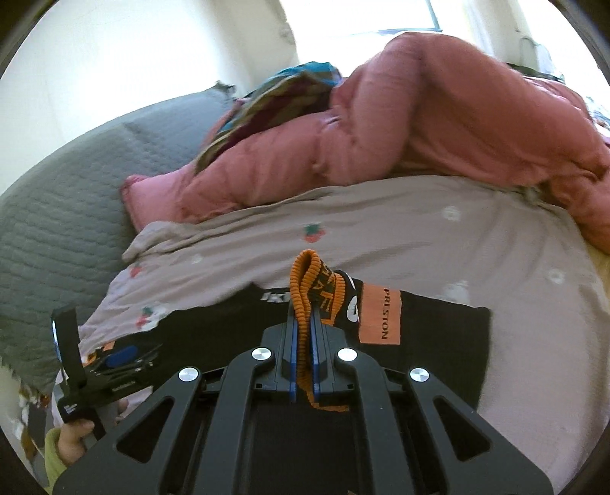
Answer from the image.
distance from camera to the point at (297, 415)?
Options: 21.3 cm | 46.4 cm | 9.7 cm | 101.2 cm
21.3 cm
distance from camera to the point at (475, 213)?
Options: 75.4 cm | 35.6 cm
35.6 cm
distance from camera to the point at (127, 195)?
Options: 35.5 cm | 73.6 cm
73.6 cm
